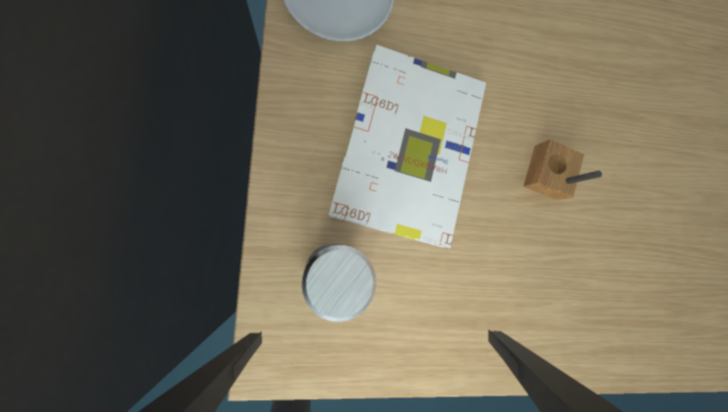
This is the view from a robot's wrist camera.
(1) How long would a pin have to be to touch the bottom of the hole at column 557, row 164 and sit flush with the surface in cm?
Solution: 1.4 centimeters
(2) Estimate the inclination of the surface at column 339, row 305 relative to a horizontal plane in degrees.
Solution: 0°
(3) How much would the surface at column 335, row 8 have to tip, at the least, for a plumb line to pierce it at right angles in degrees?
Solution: 0°
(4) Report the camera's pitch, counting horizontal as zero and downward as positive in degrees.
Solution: 79°
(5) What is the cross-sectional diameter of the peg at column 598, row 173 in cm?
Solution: 0.9 centimeters
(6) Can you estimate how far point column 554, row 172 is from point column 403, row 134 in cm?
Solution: 21.9 centimeters
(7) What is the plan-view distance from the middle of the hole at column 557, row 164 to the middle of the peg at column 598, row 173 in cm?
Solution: 2.6 centimeters
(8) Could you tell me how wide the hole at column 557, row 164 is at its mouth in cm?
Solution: 2.7 centimeters
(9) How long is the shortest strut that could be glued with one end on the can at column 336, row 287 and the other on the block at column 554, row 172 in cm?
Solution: 25.7 centimeters
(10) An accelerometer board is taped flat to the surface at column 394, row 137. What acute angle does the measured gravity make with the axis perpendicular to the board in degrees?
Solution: 0°
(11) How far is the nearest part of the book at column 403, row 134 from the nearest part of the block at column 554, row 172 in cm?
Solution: 9.4 centimeters
